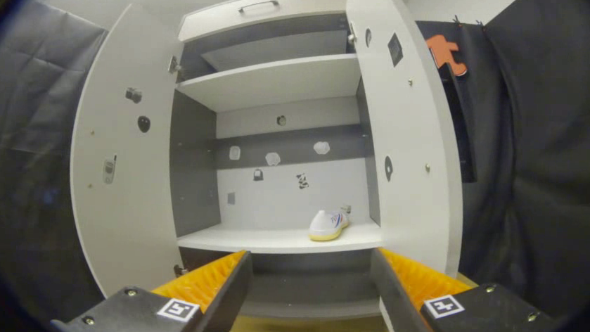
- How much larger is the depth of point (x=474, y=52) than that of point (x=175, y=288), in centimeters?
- 64.2 centimetres.
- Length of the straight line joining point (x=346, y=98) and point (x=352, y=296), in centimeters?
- Around 68.8 centimetres, point to point.
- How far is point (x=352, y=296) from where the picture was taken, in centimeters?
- It's about 46.5 centimetres away.
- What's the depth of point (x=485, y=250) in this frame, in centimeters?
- Roughly 72.3 centimetres from the viewpoint.
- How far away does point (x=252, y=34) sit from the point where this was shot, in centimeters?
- The camera is 56.1 centimetres from point (x=252, y=34).
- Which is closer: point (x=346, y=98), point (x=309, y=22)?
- Point (x=309, y=22), by the look of it.
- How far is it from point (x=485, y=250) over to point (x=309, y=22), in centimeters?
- It comes to 129.7 centimetres.
